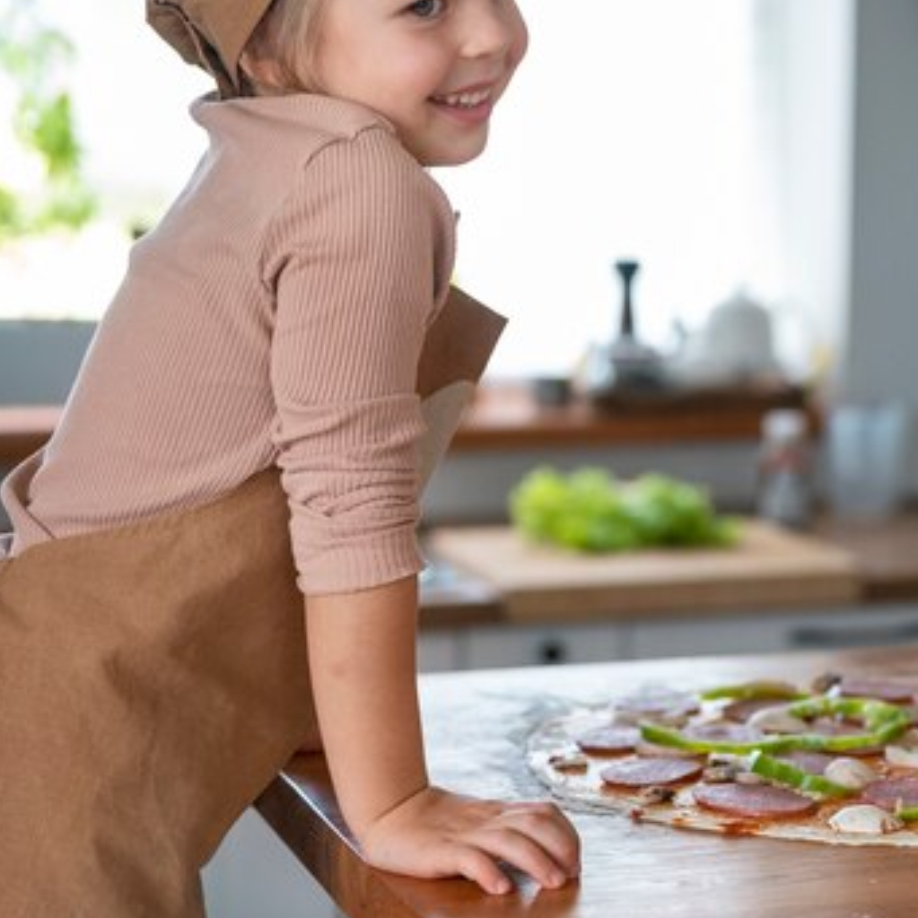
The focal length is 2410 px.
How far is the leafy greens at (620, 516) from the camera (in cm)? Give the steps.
Edge pixels: (511, 522), (728, 522)
True size: about 28.9 cm
Size in pixels = 728 - 511 = 217 px
Depth = focal length * true size / size in pixels = 2410 * 28.9 / 217 = 321.0 cm
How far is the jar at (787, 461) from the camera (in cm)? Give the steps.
Edge pixels: (788, 408), (788, 527)
True size: about 17.2 cm
Size in pixels = 527 - 408 = 119 px
Depth = focal length * true size / size in pixels = 2410 * 17.2 / 119 = 348.3 cm
